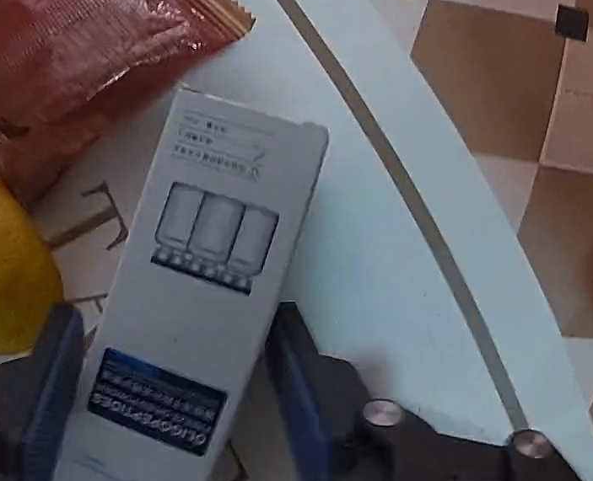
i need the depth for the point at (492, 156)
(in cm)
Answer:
14.0
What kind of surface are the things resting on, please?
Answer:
A pale tabletop with a curved edge
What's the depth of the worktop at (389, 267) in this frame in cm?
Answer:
13.8
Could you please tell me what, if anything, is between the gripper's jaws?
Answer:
A white box with a dark blue label is between the gripper's jaws.
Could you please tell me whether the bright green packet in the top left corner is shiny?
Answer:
The packet in the top left corner is shiny, but it is reddish rather than bright green.
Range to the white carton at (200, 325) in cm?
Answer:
10.1
